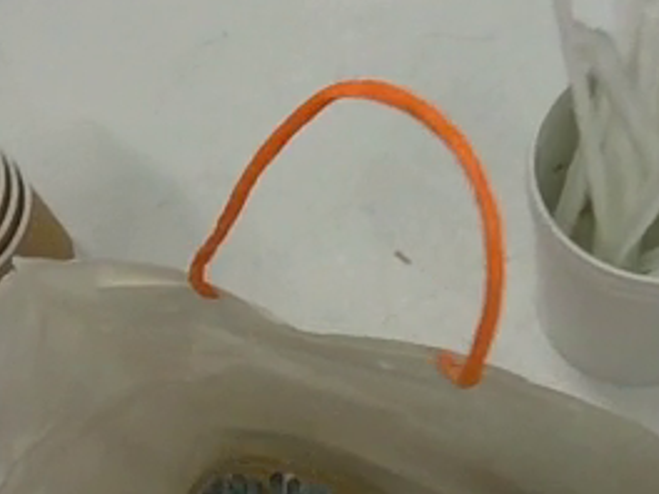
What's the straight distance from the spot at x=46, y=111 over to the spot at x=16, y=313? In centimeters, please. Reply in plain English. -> The distance separating the spot at x=46, y=111 and the spot at x=16, y=313 is roughly 39.0cm.
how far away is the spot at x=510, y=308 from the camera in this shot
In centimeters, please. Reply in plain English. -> The camera is separated from the spot at x=510, y=308 by 54.7cm.
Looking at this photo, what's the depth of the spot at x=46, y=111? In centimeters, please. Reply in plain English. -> From the lens, the spot at x=46, y=111 is about 66.7cm away.
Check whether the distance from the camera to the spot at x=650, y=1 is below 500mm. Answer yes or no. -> yes
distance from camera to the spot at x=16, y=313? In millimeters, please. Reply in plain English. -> From the viewpoint of this photo, the spot at x=16, y=313 is 306mm away.
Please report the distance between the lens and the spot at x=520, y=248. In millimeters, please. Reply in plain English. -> The camera is separated from the spot at x=520, y=248 by 559mm.
